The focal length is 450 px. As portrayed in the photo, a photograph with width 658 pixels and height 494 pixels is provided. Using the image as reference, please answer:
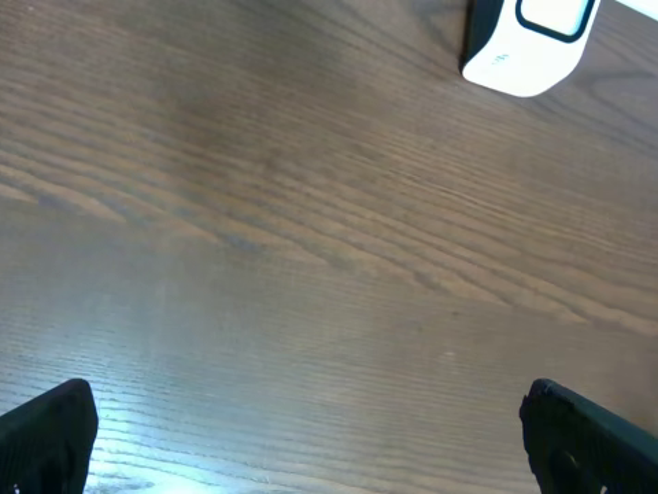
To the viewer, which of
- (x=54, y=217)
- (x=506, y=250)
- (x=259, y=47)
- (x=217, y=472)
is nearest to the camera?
(x=54, y=217)

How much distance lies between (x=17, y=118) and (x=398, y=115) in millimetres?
301

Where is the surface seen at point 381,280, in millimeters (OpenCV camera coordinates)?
(45, 29, 388)

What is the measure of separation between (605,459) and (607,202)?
1.593ft

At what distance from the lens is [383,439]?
14.99 inches

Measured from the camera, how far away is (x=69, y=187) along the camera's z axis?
0.311 metres

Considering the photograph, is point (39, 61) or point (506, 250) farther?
point (506, 250)

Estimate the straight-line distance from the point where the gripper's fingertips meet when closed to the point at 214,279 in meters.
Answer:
0.260

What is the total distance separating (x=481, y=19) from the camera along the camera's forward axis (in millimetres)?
403

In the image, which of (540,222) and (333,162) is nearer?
(333,162)

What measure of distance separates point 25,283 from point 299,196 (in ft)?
0.693

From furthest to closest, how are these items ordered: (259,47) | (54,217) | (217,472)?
(259,47)
(217,472)
(54,217)

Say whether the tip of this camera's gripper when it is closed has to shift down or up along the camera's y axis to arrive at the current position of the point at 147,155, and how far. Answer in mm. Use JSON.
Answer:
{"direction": "up", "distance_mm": 103}

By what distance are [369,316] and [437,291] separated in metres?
0.070

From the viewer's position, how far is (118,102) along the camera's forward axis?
0.325 metres

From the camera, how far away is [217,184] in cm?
34.6

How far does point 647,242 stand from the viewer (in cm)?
49.3

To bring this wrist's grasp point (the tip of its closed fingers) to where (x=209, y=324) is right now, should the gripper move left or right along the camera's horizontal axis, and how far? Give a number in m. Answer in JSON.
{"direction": "left", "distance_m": 0.087}

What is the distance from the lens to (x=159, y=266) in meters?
0.329

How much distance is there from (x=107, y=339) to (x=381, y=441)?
237mm

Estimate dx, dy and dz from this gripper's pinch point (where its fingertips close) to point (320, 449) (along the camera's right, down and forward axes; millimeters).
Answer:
(-2, 131, 268)

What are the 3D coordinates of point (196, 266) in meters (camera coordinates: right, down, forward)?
(-0.102, 0.015, 0.338)

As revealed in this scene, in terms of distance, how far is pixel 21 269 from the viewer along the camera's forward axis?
298 mm

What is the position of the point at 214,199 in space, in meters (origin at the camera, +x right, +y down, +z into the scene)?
(-0.090, -0.037, 0.345)

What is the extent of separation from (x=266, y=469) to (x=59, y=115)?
31.0 cm

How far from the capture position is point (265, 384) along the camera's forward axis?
350 mm
